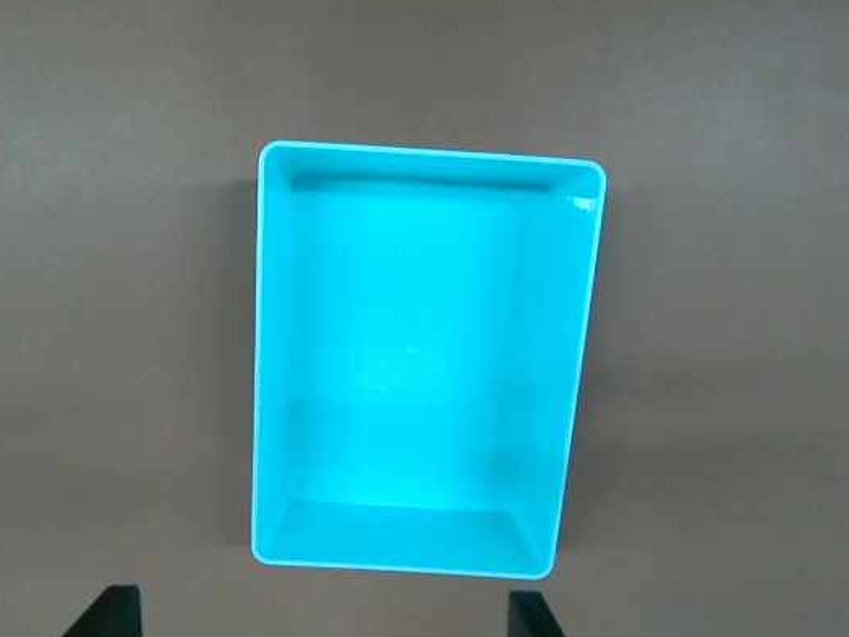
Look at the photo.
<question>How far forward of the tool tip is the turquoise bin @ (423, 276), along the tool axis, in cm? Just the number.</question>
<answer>38.4</answer>
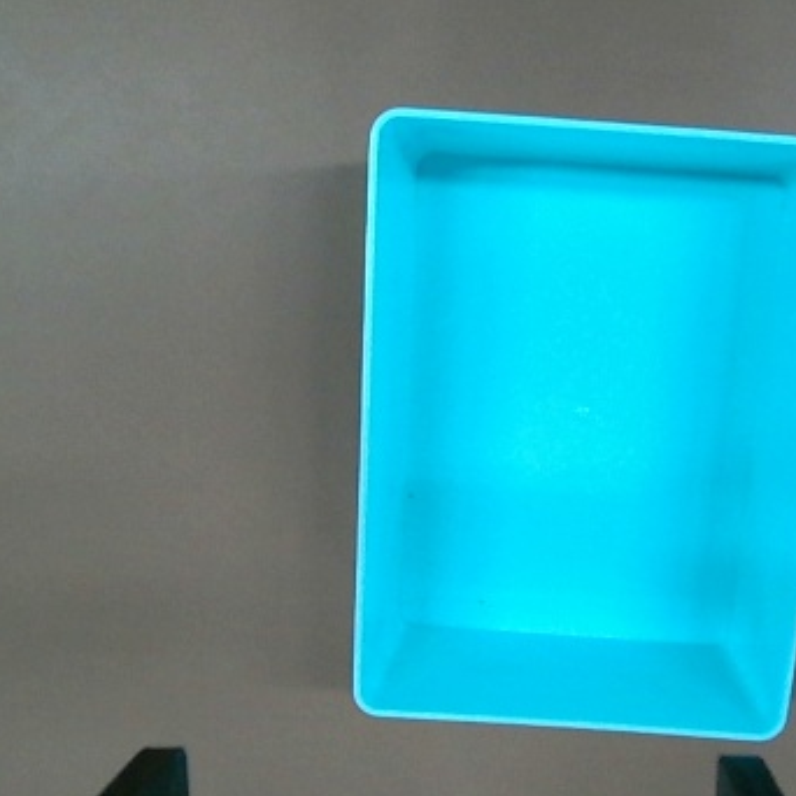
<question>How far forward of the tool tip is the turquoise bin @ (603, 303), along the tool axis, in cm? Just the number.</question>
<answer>38.4</answer>
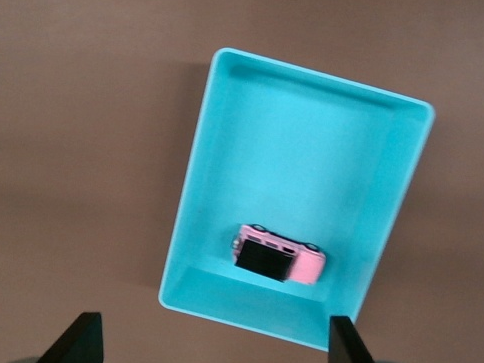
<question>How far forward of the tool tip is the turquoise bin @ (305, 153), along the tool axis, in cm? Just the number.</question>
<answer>35.6</answer>
